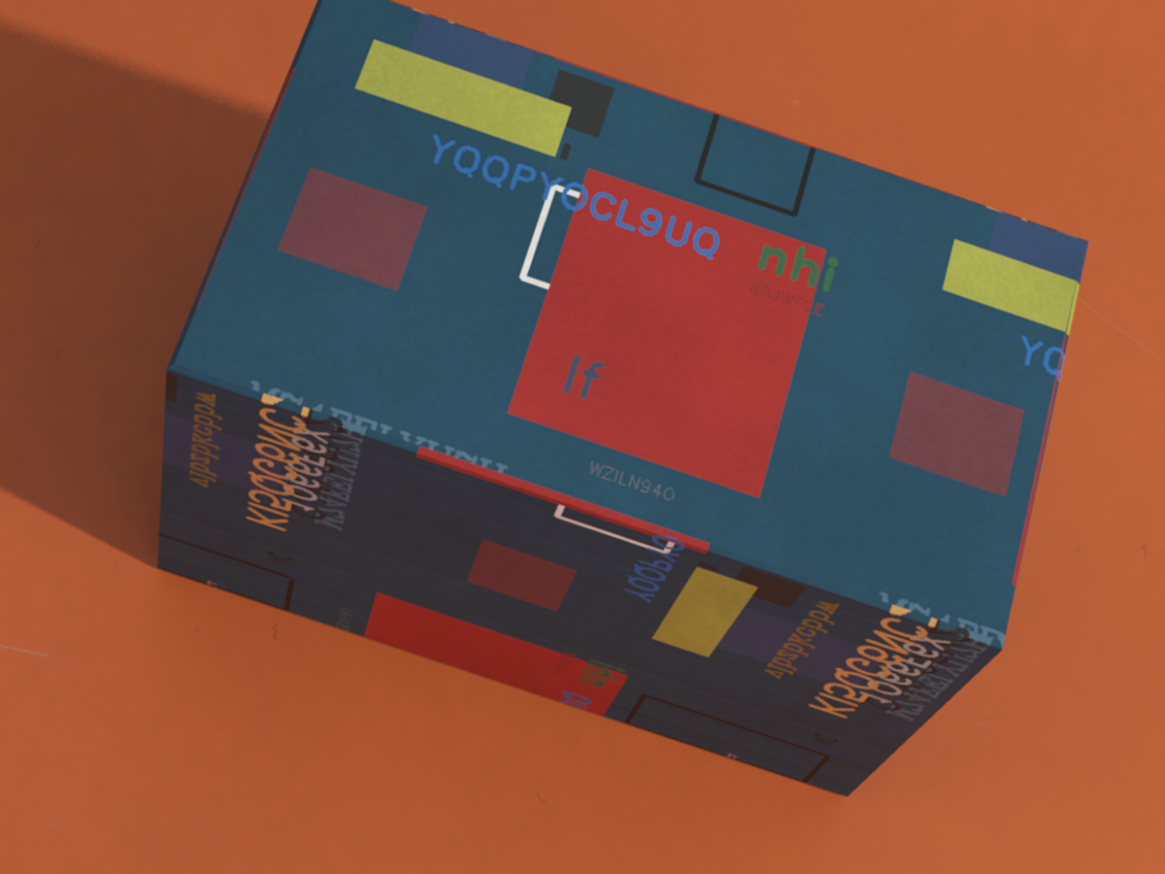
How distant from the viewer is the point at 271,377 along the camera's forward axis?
0.31m

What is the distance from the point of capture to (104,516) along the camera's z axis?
1.250 feet

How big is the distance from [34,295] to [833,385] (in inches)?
5.70

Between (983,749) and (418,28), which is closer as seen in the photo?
(418,28)

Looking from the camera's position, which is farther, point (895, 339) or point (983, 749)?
point (983, 749)

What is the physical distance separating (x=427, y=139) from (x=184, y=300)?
0.08 m

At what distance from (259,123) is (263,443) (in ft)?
0.36

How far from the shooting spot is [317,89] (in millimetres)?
332

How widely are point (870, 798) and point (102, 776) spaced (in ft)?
0.41

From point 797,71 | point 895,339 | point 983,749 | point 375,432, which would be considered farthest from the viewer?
point 797,71

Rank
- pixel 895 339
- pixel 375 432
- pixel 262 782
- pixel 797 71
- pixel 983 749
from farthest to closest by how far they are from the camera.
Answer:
1. pixel 797 71
2. pixel 983 749
3. pixel 262 782
4. pixel 895 339
5. pixel 375 432

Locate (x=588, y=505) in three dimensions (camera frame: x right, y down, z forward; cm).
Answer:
(0.1, 0.9, 31.4)

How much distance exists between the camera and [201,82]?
41.7 cm

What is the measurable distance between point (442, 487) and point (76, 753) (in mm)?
86

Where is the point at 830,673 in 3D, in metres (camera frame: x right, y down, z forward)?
(0.036, 0.034, 0.340)

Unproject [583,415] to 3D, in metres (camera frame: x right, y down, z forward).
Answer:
(0.000, -0.003, 0.319)

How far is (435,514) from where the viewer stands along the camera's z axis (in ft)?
1.08

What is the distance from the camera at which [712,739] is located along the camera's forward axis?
0.38 m

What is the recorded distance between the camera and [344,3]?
1.110ft

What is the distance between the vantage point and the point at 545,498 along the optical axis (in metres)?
0.31

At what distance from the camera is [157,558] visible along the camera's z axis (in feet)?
1.25
